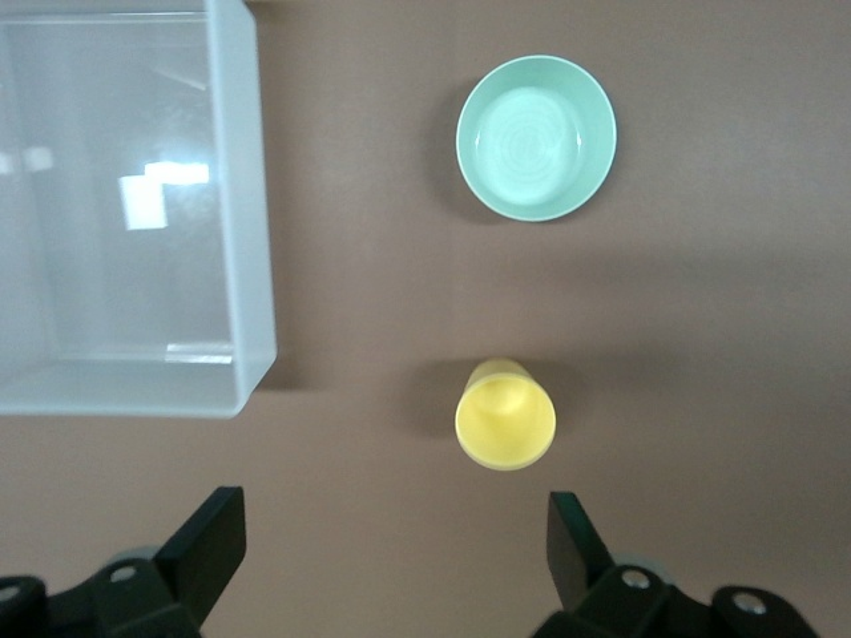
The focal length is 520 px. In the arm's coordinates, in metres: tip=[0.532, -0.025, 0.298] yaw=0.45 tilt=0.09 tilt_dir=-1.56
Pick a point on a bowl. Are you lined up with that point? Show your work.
Bowl: at (536, 138)
Going straight down, the gripper lands at: (432, 335)
Gap right in the image ~ 0.089 m
Gap up in the image ~ 0.166 m
Image right, in the arm's axes = (cos(yaw), sin(yaw)) = (cos(0.45), sin(0.45)) = (0.900, 0.435)
Image up, in the arm's axes = (-sin(yaw), cos(yaw)) = (-0.435, 0.900)
Move = gap right * image right + gap up * image up = 0.089 * (0.900, 0.435) + 0.166 * (-0.435, 0.900) = (0.008, 0.188) m
New position = tip + move = (0.532, -0.025) + (0.008, 0.188) = (0.540, 0.163) m
Distance to move = sqrt(0.008**2 + 0.188**2) = 0.188 m
Lined up (within 0.02 m)? 0.188 >= 0.02, so no
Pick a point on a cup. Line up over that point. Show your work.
Cup: at (504, 419)
Going straight down, the gripper lands at: (432, 335)
Gap right in the image ~ 0.065 m
Gap up in the image ~ -0.076 m
Image right, in the arm's axes = (cos(yaw), sin(yaw)) = (cos(0.45), sin(0.45)) = (0.900, 0.435)
Image up, in the arm's axes = (-sin(yaw), cos(yaw)) = (-0.435, 0.900)
Move = gap right * image right + gap up * image up = 0.065 * (0.900, 0.435) + (-0.076) * (-0.435, 0.900) = (0.092, -0.040) m
New position = tip + move = (0.532, -0.025) + (0.092, -0.040) = (0.624, -0.065) m
Distance to move = sqrt(0.092**2 + (-0.040)**2) = 0.100 m
Lined up to begin with (within 0.02 m)? 0.100 >= 0.02, so no
